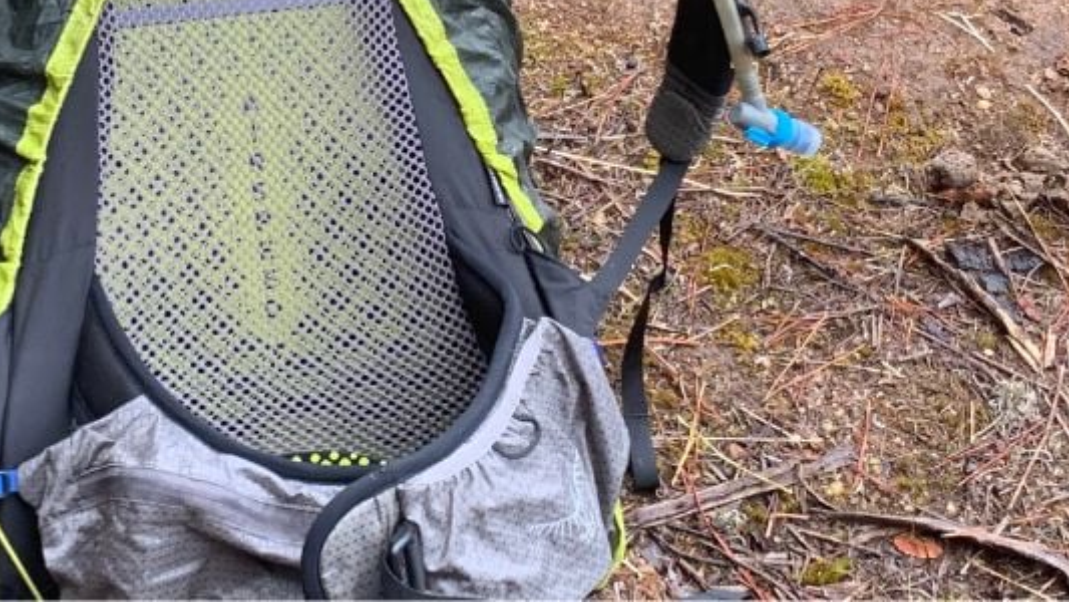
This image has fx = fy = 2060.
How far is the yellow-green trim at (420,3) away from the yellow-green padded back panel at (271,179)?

136 mm

